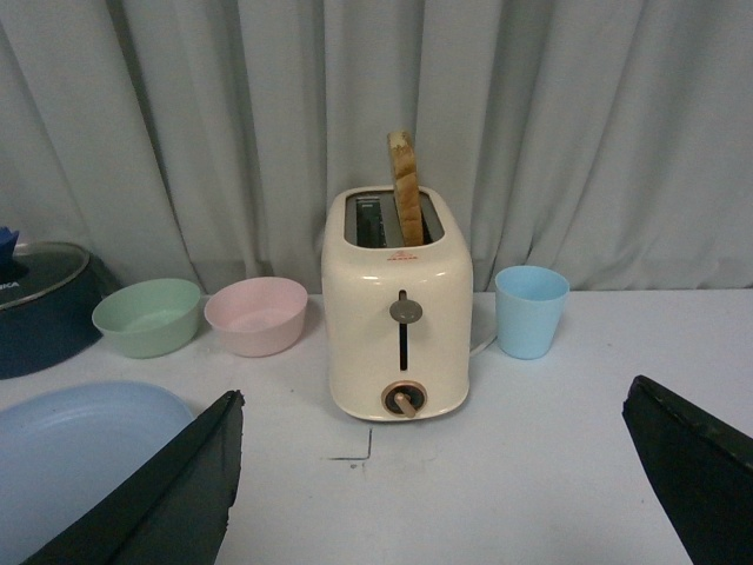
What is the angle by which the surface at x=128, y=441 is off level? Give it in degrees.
13
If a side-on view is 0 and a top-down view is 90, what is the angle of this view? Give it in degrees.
29
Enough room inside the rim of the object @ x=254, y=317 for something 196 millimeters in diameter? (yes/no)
no
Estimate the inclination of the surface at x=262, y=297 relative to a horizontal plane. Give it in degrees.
71
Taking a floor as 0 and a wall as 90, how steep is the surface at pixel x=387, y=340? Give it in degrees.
88
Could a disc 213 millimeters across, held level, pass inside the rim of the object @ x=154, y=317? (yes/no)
no
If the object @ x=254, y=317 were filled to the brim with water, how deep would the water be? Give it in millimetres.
42
